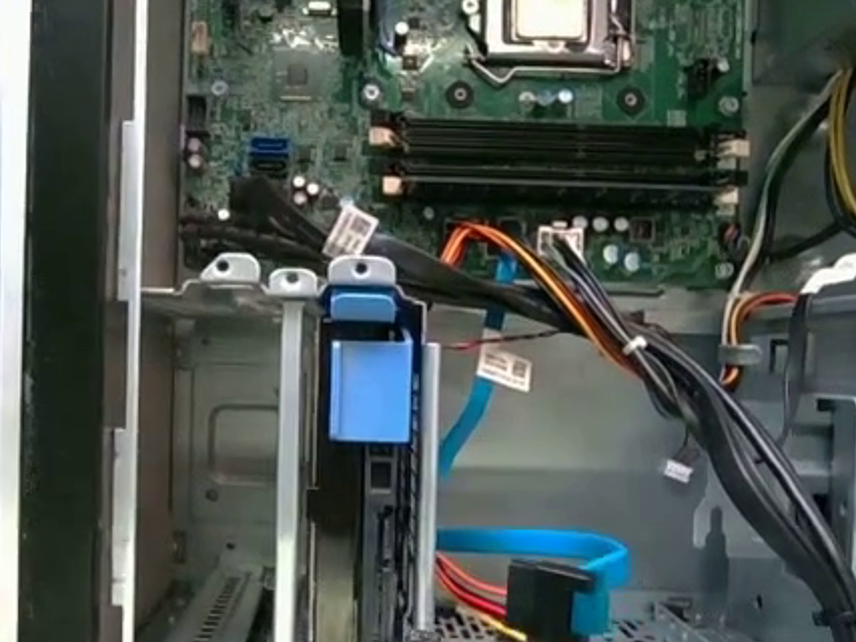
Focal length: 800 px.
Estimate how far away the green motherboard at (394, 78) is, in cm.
35.0
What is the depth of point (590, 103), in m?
0.345
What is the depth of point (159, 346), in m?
0.325
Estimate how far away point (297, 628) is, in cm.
21.5
